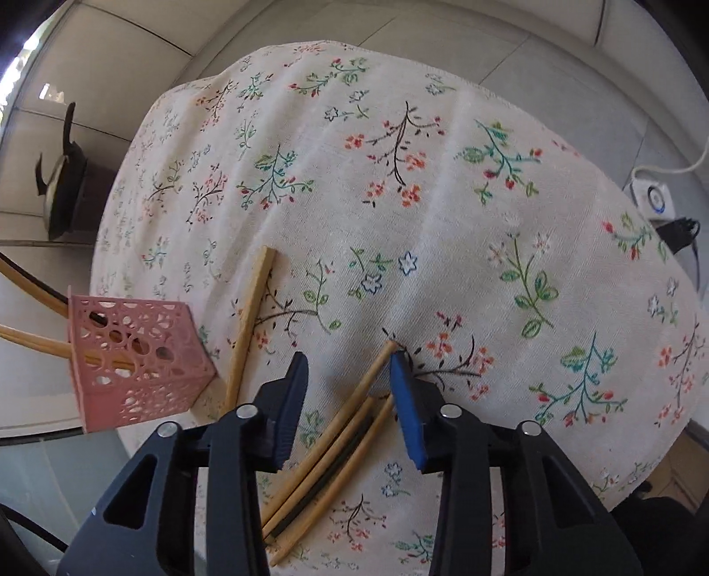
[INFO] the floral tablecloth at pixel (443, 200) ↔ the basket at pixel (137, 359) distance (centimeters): 19
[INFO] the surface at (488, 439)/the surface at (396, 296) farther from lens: surface at (396, 296)
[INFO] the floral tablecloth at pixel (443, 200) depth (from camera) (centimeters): 11
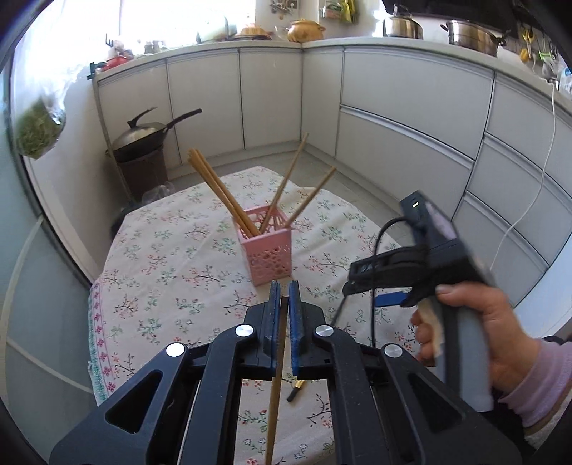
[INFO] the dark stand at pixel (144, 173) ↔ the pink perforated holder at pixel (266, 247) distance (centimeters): 89
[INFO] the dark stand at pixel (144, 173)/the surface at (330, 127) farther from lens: surface at (330, 127)
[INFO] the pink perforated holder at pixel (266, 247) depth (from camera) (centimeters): 31
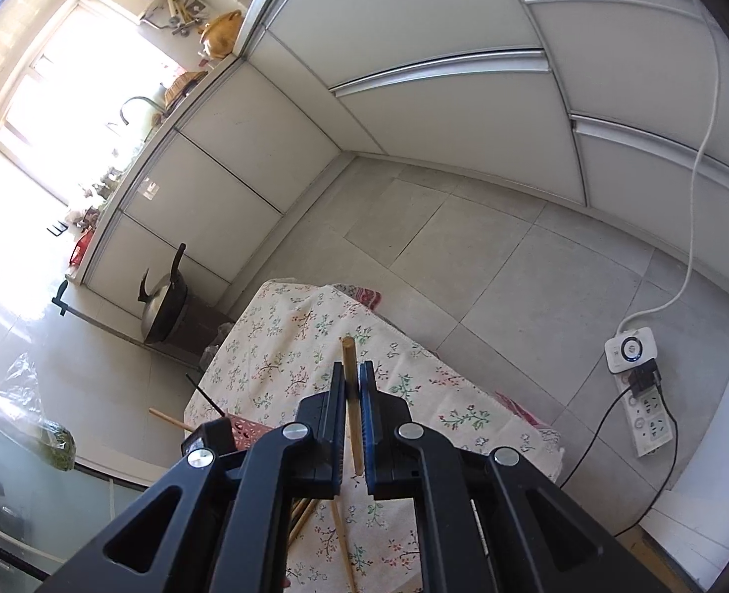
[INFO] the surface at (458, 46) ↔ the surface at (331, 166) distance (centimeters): 106
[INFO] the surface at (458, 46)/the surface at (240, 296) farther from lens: surface at (240, 296)
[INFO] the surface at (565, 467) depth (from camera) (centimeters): 37
